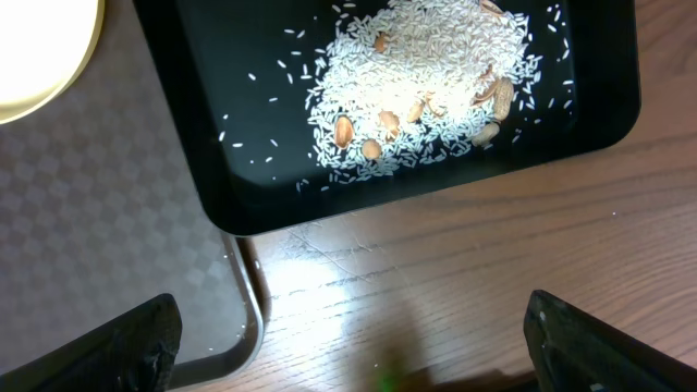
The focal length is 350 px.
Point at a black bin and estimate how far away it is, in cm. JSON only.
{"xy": [218, 130], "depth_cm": 24.2}
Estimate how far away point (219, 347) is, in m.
0.278
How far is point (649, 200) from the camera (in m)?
0.266
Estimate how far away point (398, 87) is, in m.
0.239
